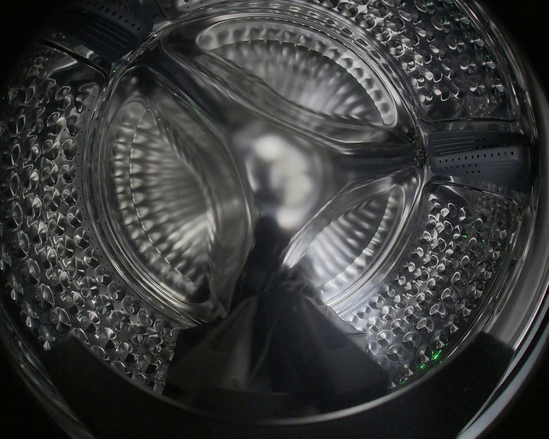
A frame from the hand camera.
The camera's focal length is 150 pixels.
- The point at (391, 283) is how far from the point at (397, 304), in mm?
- Roughly 39 millimetres
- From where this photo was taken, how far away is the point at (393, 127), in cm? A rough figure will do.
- Roughly 16 centimetres
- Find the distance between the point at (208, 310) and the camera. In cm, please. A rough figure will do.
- Roughly 18 centimetres
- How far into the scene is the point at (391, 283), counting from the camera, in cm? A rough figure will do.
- Roughly 20 centimetres
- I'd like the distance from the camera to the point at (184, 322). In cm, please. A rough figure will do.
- Roughly 17 centimetres
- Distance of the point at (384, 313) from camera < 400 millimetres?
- Yes
